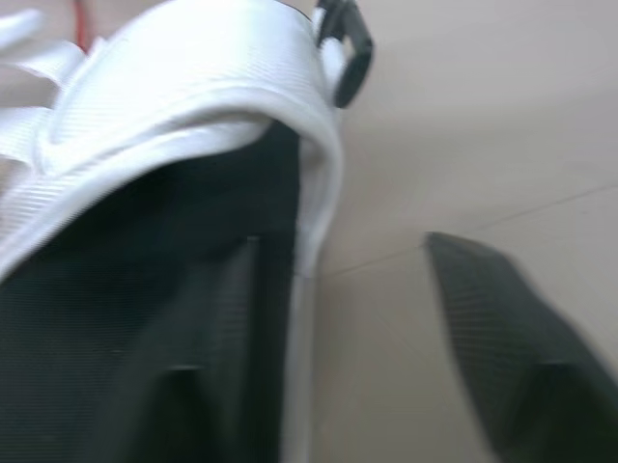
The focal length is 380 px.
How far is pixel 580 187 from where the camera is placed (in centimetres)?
14.5

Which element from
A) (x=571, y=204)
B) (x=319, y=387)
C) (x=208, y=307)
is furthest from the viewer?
(x=571, y=204)

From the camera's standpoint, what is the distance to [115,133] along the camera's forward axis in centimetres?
8.4

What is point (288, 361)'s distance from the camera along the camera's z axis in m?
0.104

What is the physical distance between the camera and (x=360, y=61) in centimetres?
10.7

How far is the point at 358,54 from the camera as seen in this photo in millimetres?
105

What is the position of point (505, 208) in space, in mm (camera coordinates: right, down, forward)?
(72, -8, 140)

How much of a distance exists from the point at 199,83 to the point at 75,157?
3.3 cm

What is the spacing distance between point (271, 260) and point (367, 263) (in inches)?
1.27

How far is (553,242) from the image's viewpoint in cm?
13.1

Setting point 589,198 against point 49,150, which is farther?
point 589,198

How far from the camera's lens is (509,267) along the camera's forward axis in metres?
0.075

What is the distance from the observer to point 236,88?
8.0 centimetres

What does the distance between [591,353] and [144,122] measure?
0.096 m

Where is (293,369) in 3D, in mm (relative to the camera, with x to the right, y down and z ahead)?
(-5, 38, 103)

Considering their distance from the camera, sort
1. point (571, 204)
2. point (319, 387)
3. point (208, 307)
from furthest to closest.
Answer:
1. point (571, 204)
2. point (319, 387)
3. point (208, 307)

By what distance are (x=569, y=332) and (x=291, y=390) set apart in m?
0.066

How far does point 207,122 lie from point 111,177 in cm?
2.3

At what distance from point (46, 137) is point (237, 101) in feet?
0.178

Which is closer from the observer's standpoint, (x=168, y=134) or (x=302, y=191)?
(x=168, y=134)

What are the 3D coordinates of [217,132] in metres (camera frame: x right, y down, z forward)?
(-0.020, -0.021, 0.081)

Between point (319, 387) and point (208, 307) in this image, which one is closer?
point (208, 307)

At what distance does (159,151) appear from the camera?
7.9cm
